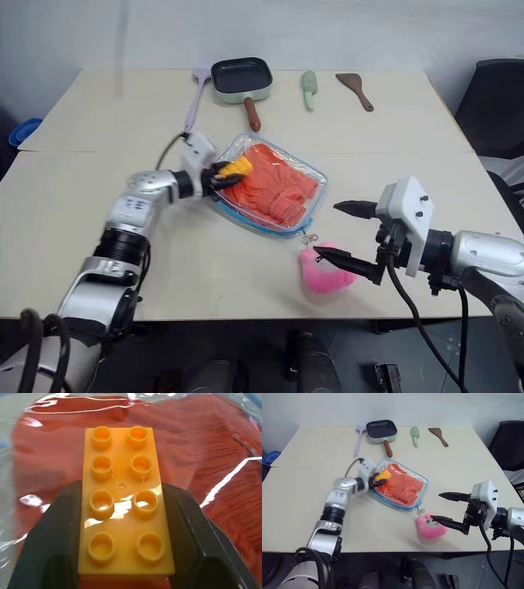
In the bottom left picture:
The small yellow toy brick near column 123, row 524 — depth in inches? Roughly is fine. 3
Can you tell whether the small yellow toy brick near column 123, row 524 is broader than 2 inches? no
